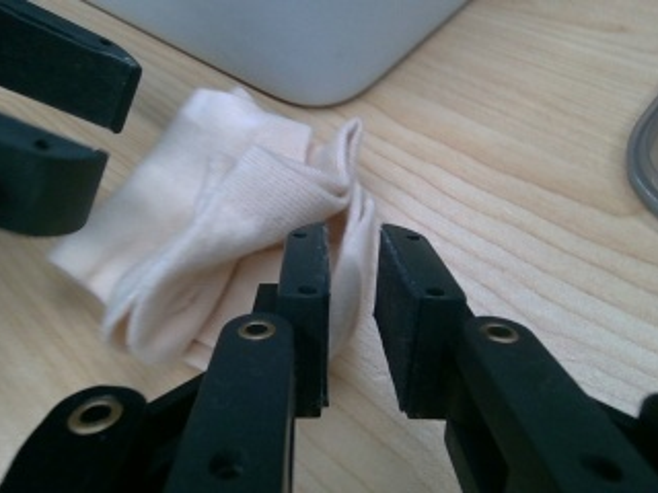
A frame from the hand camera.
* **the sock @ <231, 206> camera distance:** 11.1 centimeters
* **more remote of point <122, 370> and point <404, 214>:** Point <404, 214>
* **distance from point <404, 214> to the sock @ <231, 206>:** 7.1 centimeters
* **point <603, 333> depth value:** 13.2 centimeters
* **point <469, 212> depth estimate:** 15.9 centimeters
